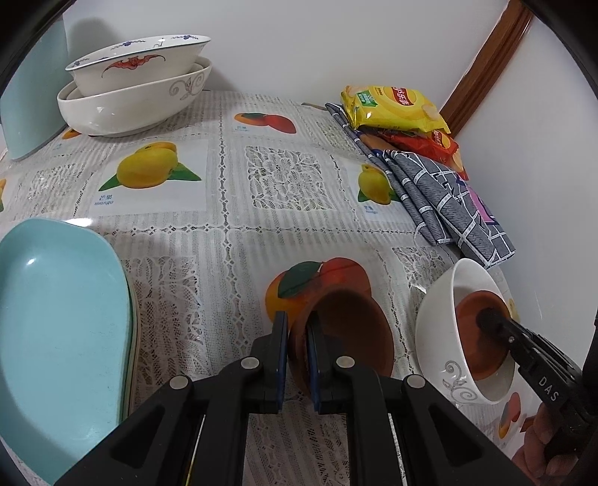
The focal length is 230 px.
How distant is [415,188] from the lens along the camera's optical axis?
24.0cm

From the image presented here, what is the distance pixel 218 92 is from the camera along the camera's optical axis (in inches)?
11.06

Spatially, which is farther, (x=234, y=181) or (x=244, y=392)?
(x=234, y=181)

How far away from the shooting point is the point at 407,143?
0.334 m

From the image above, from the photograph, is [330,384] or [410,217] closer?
[330,384]

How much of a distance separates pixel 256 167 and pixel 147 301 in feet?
0.489

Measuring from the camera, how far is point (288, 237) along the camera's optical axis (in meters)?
0.173

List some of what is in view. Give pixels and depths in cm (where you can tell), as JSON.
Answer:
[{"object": "tabletop", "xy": [224, 243], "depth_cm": 15.0}, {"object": "turquoise plates", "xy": [56, 329]}]

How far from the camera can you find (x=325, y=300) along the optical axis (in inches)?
4.73

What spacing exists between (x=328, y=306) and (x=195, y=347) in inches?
3.06

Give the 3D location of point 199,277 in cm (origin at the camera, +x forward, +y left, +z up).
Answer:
(13.3, 5.9, -1.0)

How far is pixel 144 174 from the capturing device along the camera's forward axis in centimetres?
15.0

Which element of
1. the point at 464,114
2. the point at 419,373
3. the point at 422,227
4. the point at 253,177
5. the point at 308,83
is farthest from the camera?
the point at 464,114

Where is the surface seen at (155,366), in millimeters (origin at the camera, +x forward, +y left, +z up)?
(98, 76, -58)

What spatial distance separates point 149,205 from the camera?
0.464ft

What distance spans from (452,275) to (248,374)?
5.49 inches

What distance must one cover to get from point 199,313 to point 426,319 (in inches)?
5.85

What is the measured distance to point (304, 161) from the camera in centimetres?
22.9
